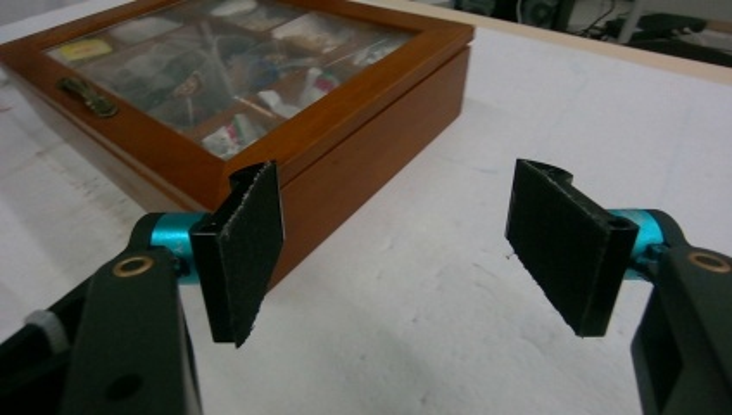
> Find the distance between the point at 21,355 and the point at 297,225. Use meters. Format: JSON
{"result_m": 0.117}
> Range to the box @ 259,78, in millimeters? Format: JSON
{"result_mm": 219}
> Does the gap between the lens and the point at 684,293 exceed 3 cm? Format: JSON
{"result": true}
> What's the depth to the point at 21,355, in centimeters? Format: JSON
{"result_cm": 6.2}
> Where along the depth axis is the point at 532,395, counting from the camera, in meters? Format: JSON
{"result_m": 0.141}
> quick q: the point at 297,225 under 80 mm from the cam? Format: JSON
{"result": false}
